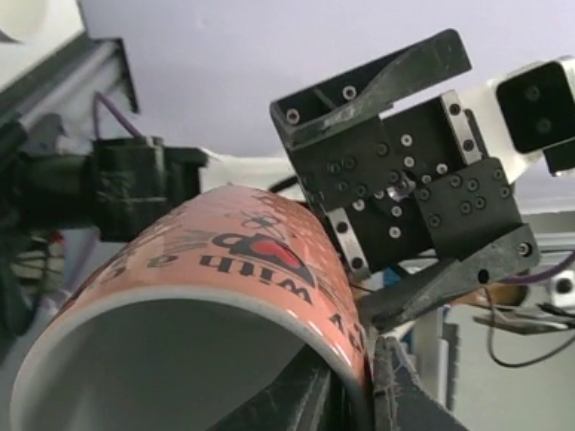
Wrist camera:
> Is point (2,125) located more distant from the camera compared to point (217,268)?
Yes.
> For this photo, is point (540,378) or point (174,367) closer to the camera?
Point (174,367).
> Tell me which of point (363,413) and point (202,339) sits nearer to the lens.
Point (363,413).
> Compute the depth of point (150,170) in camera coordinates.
51.2 centimeters.
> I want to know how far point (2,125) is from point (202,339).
44.3 centimeters.
